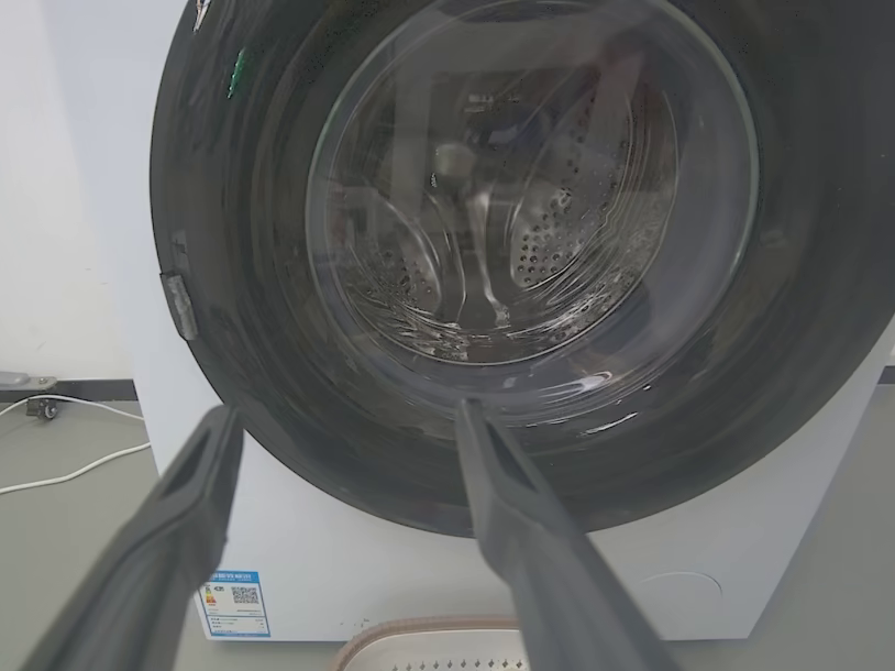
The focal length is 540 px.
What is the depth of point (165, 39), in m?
0.32
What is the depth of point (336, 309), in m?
0.42
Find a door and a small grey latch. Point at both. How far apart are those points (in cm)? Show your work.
Door: at (829, 275), depth ≈ 33.9 cm
Small grey latch: at (179, 306), depth ≈ 36.3 cm
Gap across the image ≈ 42.7 cm
Depth gap = 36.3 − 33.9 = 2.4 cm
Distance = √(gap across the image² + depth gap²) = √(42.7² + 2.4²) = 42.8 cm
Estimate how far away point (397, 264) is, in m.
0.42
